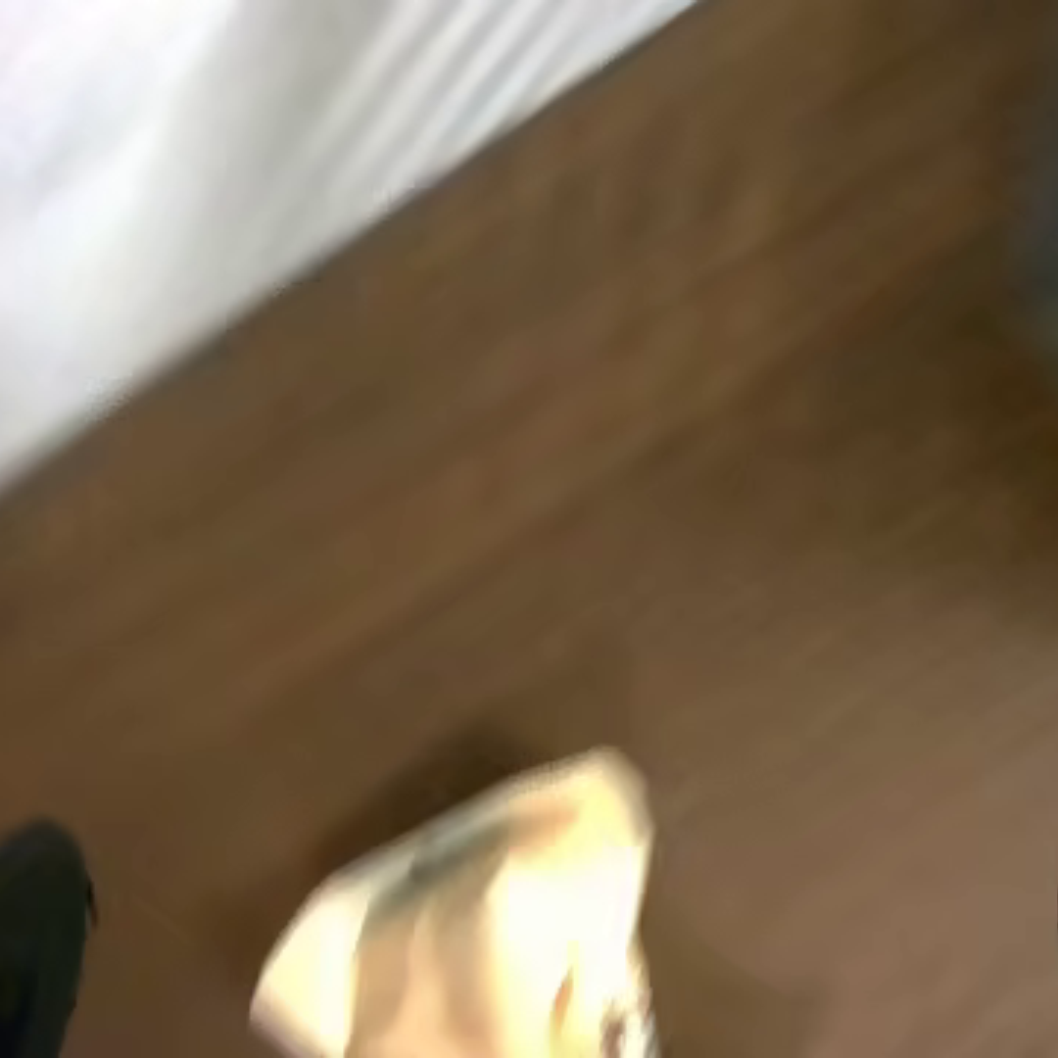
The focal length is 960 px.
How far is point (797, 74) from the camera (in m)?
0.394
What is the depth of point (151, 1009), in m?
0.377
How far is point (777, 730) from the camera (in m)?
0.358
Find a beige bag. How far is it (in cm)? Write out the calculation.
Location: (456, 953)
Endpoints: (307, 903), (639, 903)
Size in pixels = 639 - 307 = 332 px
Real size ≈ 12.0 cm
Distance = focal length * real size / size in pixels = 960 * 12.0 / 332 = 34.7 cm
